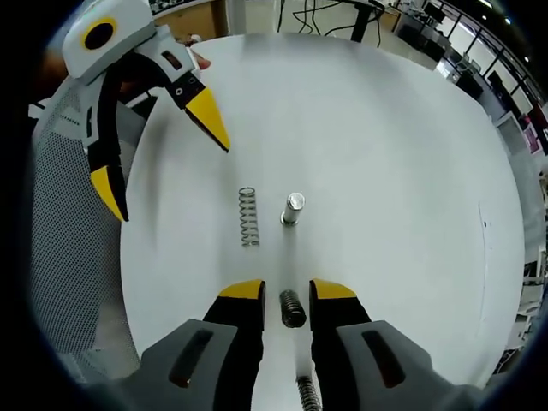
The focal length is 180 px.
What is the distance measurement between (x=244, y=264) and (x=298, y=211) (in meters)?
0.073

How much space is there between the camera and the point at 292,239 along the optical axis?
0.160 metres

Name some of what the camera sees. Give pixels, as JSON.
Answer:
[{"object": "upright spring", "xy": [292, 310]}]

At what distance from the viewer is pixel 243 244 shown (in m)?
0.156

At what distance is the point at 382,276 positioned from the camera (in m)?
0.151

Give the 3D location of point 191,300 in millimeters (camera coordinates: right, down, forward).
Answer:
(-85, 93, 139)

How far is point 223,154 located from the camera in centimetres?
18.4

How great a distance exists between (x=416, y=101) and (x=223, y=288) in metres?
0.430

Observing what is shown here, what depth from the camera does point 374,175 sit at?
183mm

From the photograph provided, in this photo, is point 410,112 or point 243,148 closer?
point 243,148

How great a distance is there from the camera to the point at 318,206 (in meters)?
0.170

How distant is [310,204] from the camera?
171 millimetres

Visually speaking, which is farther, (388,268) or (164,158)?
(164,158)

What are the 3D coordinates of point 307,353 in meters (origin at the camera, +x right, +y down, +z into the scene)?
(0.025, 0.144, 0.127)

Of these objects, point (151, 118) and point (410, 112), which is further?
point (410, 112)

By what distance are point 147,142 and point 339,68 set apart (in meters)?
0.329

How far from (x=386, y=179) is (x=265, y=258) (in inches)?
6.19

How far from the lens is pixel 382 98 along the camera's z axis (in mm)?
229
